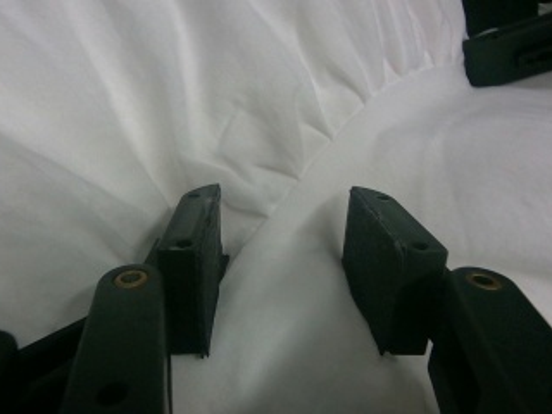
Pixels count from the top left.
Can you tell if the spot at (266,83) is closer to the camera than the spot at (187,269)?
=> no
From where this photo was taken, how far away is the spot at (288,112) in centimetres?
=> 15.9
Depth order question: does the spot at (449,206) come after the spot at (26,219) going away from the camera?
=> yes
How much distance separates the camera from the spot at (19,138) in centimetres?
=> 9.1
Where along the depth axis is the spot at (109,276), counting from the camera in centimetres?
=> 7.2
